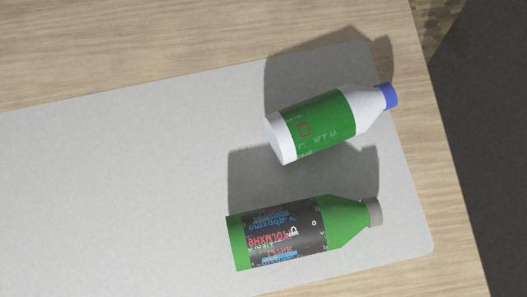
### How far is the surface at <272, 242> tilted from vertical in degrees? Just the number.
65

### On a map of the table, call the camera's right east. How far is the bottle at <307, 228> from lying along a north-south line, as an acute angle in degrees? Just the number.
77

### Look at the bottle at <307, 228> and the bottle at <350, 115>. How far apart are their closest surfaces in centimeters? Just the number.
4.1

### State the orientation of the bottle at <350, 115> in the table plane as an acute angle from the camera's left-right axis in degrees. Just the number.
23

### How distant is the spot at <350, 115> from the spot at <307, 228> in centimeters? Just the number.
12.6

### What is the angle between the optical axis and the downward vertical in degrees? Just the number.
19

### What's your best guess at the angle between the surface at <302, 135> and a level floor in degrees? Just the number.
31

